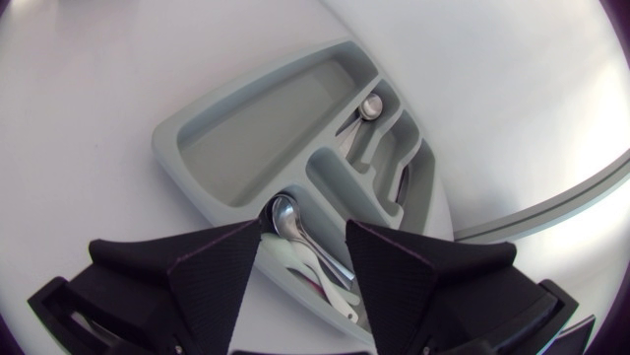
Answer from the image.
Relative to the camera, the point at <349, 129> sits at a depth of 0.31m.
Judging by eye, the point at <117, 131> is 0.13m from the camera.
From the viewpoint of this photo, the point at <395, 34> is 0.49m away.
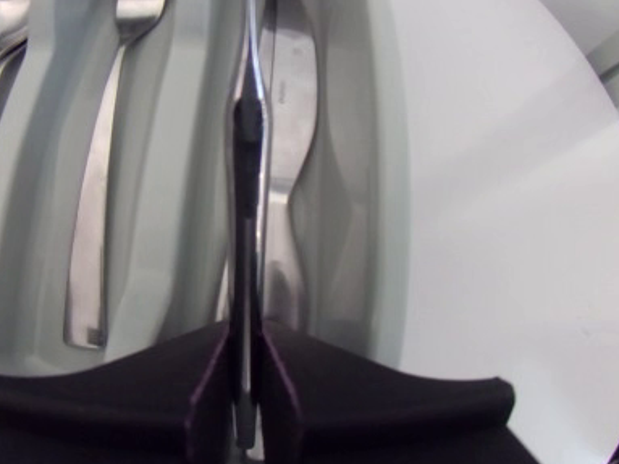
Relative to the camera, the point at <112, 311> sits at a depth of 0.12m.
Judging by eye, the point at <396, 146> is 0.10m from the camera.
From the viewpoint of this photo, the point at <149, 42> is 0.14m away.
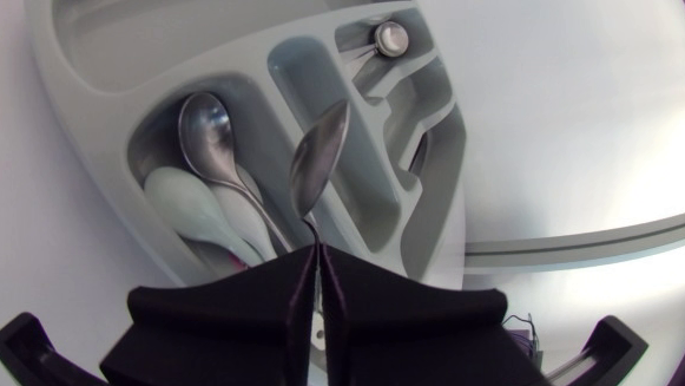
Relative to the camera, the point at <282, 195> sits at a depth of 0.13m.
Judging by eye, the point at <538, 188> is 0.59m from the camera.
From the viewpoint of this photo, the point at <456, 26> is 0.44m away.
